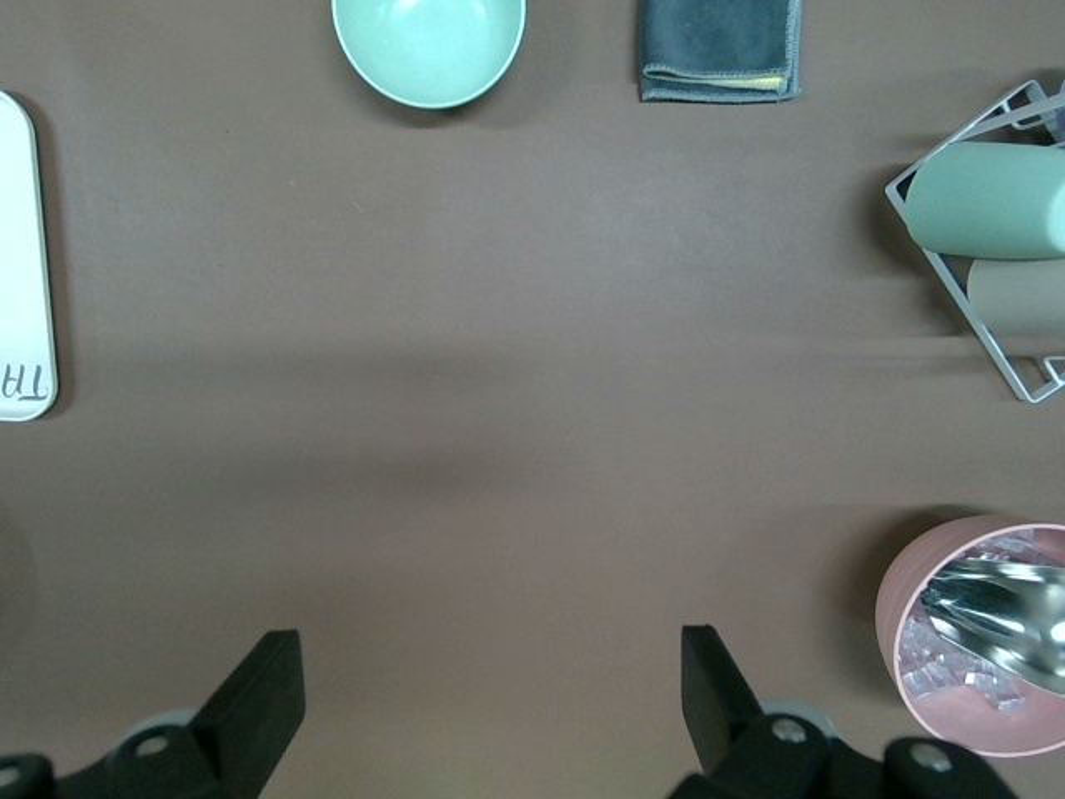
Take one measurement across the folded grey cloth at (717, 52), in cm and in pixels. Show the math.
Actual size ≈ 12.4 cm
Edge pixels: (638, 52), (799, 52)
Size in the image = 799 - 638 = 161 px
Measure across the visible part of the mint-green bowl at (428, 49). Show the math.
Actual size ≈ 12.4 cm
Edge pixels: (345, 54), (516, 54)
Size in the image = 516 - 345 = 171 px
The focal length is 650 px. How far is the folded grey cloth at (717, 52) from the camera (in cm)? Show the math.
Depth = focal length * actual size / size in the image = 650 * 12.4 / 161 = 50.1 cm
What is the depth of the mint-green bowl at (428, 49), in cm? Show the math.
Depth = focal length * actual size / size in the image = 650 * 12.4 / 171 = 47.1 cm
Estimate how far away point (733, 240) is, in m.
0.526
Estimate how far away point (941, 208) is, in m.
0.446
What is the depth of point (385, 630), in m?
0.591
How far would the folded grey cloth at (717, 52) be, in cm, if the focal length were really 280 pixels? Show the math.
Depth = focal length * actual size / size in the image = 280 * 12.4 / 161 = 21.6 cm
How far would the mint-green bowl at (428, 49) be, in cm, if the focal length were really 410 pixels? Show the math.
Depth = focal length * actual size / size in the image = 410 * 12.4 / 171 = 29.7 cm
